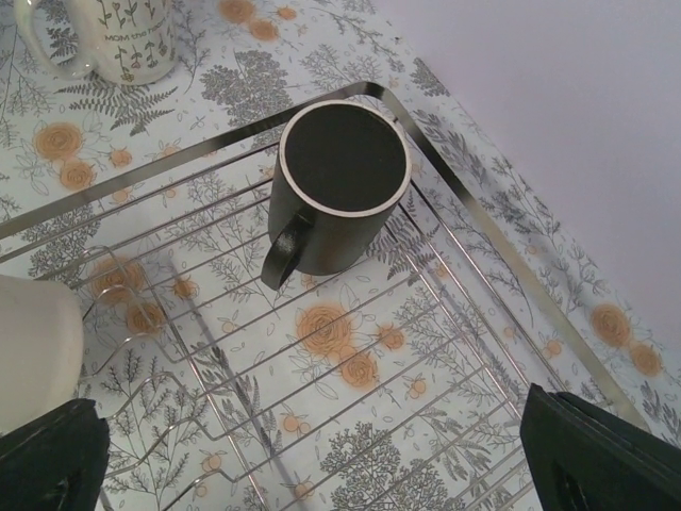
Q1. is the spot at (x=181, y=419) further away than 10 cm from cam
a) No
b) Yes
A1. b

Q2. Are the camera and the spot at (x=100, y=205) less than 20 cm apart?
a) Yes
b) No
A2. b

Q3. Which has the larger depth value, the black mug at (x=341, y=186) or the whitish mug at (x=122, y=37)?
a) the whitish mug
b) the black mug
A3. a

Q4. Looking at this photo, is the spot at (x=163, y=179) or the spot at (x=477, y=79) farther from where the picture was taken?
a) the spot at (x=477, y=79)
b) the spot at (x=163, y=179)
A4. a

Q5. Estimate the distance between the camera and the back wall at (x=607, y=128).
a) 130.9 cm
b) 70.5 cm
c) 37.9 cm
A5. c

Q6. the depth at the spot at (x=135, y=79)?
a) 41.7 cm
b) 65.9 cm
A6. a

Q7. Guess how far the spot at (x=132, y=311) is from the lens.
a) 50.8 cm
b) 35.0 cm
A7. b

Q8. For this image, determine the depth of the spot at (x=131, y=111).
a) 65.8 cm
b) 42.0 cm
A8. b

